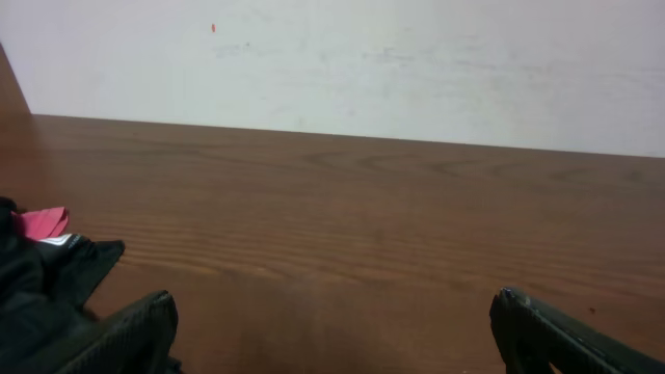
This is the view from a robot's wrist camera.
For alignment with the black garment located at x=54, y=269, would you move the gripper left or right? Left
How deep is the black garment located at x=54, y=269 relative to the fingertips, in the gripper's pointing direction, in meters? Approx. 0.162 m
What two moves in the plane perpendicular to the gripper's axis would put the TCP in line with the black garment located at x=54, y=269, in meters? Left: 0.249 m / down: 0.124 m
